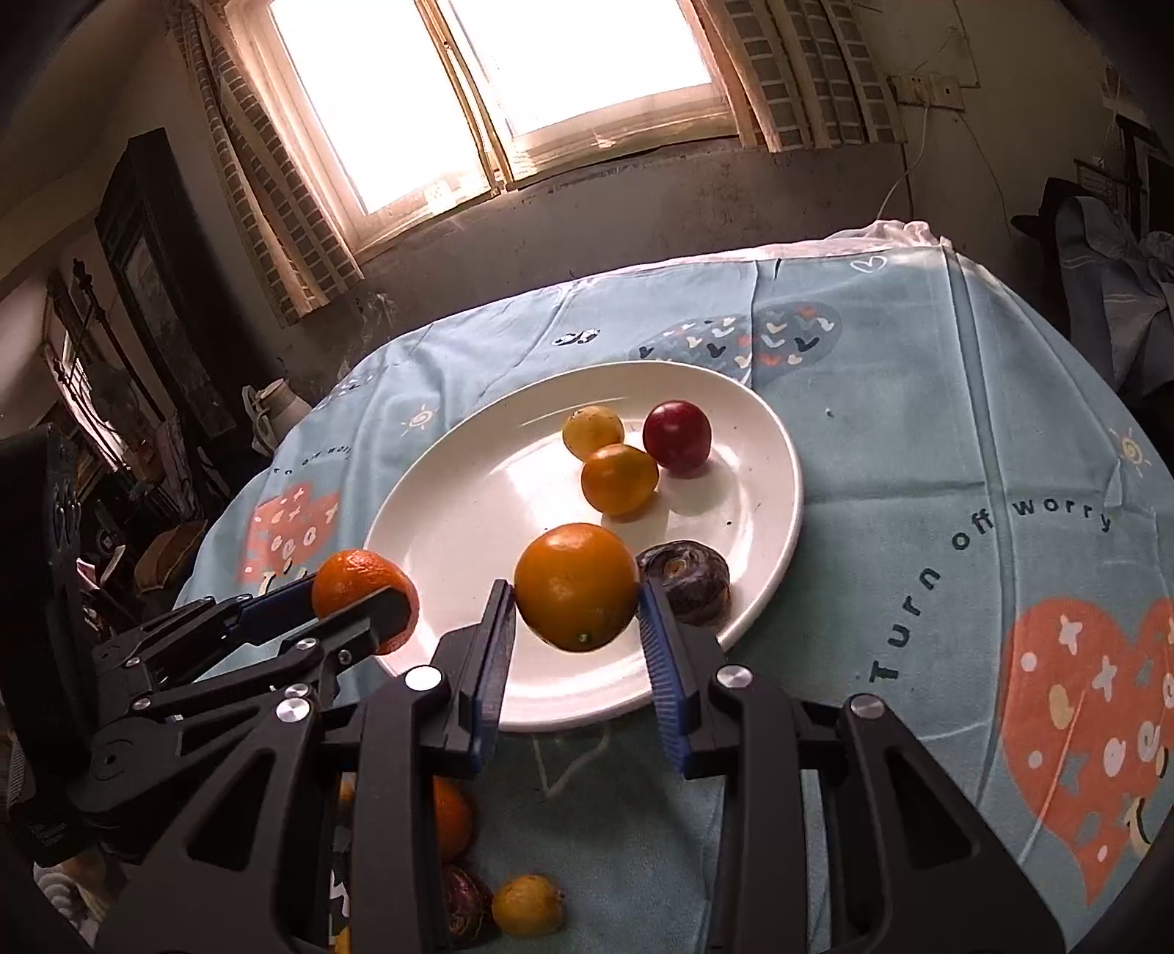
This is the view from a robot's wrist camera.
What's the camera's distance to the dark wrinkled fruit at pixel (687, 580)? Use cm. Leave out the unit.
17.7
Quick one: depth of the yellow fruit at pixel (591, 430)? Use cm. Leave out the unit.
26.8
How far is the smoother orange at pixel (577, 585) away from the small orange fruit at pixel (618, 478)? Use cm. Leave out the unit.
12.8
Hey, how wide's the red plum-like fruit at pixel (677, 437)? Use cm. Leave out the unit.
4.1
